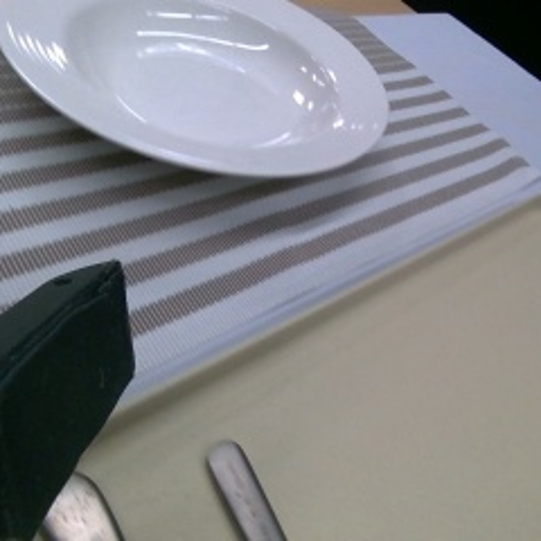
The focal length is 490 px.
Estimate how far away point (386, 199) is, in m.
0.298
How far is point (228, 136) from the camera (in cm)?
28.2
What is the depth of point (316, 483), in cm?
17.2
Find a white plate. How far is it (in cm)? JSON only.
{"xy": [192, 77], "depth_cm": 30.5}
